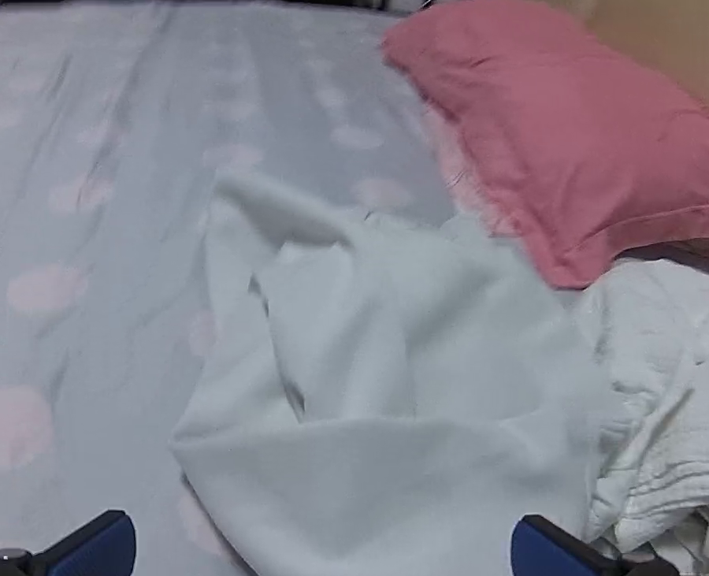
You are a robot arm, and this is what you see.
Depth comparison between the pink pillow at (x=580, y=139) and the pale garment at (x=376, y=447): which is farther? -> The pink pillow
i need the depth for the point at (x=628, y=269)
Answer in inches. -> 18.1 in
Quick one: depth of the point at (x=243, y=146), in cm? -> 68.0 cm
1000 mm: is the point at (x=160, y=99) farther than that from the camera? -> No
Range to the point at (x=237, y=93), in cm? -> 81.0 cm
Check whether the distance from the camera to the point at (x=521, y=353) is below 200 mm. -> No
